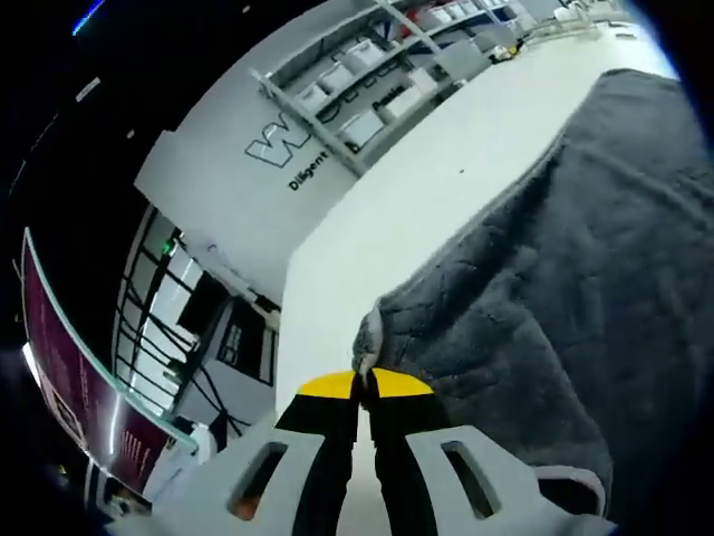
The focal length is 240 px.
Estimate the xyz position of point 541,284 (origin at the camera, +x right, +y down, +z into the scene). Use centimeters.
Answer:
(13.9, 1.3, 14.4)

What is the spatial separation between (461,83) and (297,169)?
6.044 feet

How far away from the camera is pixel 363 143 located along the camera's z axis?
6.656ft

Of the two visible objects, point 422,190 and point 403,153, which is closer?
point 422,190

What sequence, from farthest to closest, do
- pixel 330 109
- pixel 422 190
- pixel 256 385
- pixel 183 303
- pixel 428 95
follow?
pixel 183 303 > pixel 330 109 > pixel 428 95 > pixel 256 385 > pixel 422 190

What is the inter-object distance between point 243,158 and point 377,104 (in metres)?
1.601

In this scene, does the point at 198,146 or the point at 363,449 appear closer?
the point at 363,449

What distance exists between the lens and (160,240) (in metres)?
2.448

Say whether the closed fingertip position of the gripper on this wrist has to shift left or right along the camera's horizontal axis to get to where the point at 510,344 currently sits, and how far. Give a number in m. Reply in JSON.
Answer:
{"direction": "right", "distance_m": 0.106}

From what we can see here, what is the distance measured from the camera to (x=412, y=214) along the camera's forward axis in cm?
38.7

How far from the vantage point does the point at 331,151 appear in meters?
2.298

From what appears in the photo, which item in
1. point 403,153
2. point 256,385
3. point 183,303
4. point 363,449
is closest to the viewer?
point 363,449

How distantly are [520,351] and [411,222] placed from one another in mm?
281

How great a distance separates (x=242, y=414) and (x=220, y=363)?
0.588m

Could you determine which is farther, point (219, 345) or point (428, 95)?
point (428, 95)

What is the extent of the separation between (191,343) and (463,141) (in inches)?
169.79

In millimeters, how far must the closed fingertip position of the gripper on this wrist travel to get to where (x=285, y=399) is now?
274

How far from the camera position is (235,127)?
6.455 feet

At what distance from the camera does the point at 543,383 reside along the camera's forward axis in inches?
3.94

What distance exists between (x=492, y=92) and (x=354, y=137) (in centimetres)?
169.5

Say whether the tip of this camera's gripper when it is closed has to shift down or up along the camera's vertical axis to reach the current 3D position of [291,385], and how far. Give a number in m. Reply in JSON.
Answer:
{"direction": "down", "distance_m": 0.136}

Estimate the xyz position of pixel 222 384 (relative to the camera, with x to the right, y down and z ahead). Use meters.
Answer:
(-1.132, 0.949, 1.505)

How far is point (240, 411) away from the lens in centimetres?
159.2

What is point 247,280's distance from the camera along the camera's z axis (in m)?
2.337

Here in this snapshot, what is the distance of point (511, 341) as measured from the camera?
13.6 cm

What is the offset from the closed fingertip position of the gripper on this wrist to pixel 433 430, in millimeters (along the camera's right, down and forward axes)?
(26, 3, -63)

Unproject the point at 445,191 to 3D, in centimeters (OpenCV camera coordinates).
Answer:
(13.5, -12.3, 35.1)
